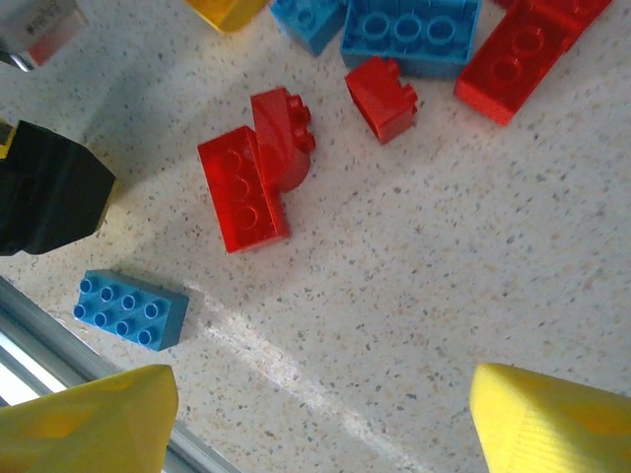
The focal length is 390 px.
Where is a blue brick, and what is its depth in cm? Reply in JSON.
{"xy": [132, 309], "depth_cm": 22.4}
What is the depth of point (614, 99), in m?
0.19
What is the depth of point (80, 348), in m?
0.26
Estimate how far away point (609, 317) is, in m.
0.18
